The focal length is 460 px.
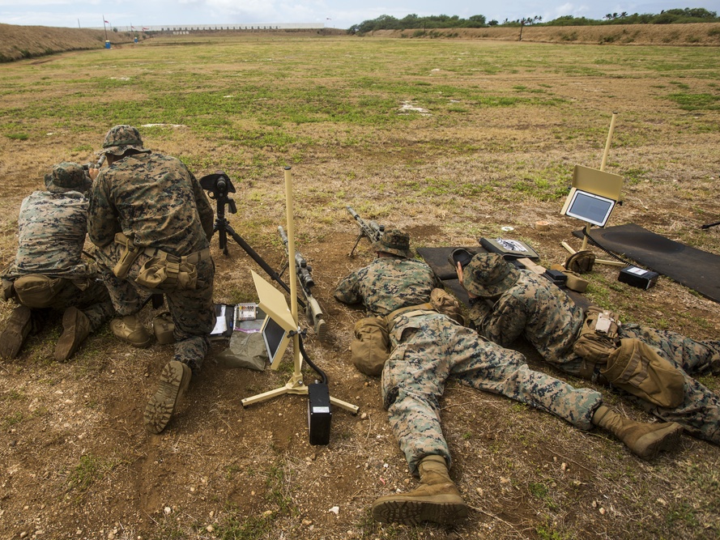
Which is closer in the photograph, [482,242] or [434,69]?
[482,242]

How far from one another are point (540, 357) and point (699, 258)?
366cm

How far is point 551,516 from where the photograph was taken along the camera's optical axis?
2769 mm

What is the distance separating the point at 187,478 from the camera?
2.95 meters

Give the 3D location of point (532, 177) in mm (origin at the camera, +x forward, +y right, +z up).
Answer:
(9499, 3510, 1880)

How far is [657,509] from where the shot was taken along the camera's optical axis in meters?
2.81

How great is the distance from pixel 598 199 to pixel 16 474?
6109 millimetres

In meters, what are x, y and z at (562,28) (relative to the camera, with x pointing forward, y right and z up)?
(55.94, 24.24, 28.91)

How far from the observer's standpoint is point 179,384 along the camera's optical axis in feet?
10.7

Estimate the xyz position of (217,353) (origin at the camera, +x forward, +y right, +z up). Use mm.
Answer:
(4110, -1270, -743)

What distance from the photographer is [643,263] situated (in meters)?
6.12

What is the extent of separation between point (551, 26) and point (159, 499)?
72.2 m

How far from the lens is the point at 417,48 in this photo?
44.0 meters

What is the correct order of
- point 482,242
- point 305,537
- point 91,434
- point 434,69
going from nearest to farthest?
point 305,537 < point 91,434 < point 482,242 < point 434,69

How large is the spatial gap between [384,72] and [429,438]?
2603 centimetres

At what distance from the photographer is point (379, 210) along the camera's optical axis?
7451mm

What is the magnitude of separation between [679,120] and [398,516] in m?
16.6

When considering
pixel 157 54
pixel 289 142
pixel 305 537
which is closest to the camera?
pixel 305 537

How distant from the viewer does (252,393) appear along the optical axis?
3724 mm

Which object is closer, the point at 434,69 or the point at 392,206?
the point at 392,206

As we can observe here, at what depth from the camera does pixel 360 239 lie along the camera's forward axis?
6.15 meters

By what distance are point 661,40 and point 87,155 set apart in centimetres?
5378

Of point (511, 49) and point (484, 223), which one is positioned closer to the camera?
point (484, 223)
